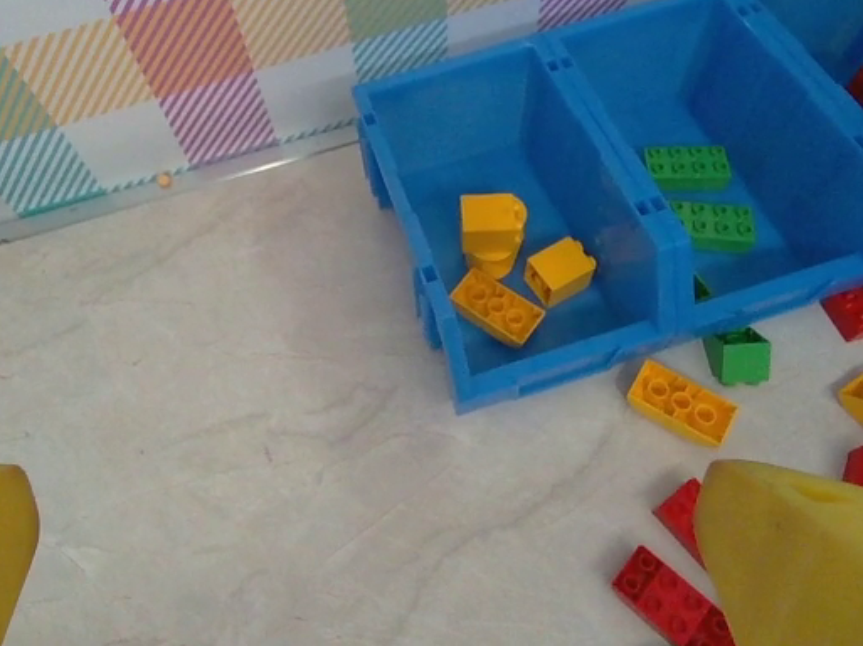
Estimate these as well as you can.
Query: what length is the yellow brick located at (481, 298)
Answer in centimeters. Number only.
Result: 6.5
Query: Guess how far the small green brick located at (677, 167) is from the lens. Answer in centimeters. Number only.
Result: 53.3
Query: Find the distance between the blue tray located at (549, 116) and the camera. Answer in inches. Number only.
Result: 19.9
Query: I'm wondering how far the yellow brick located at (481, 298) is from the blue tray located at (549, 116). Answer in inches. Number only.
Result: 5.8
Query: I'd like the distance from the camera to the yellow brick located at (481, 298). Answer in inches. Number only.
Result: 19.8
